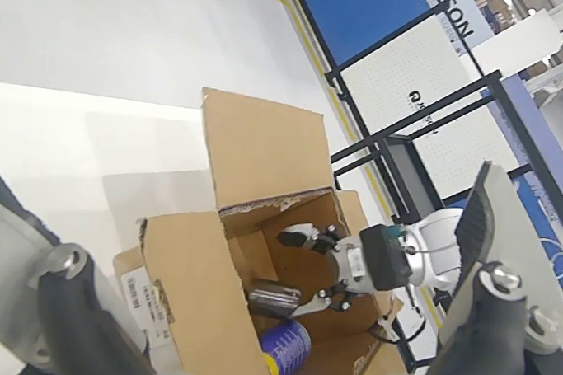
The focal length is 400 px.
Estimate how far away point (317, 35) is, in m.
3.639
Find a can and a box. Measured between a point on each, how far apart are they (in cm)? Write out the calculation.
Can: pixel (284, 344), depth ≈ 51.8 cm
Box: pixel (185, 278), depth ≈ 28.2 cm
Gap in the image plane ≈ 17.8 cm
Depth gap = 51.8 - 28.2 = 23.6 cm
Total distance = √(gap in the image plane² + depth gap²) = √(17.8² + 23.6²) = 29.6 cm
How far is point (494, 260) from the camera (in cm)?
9.5
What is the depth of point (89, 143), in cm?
48.3
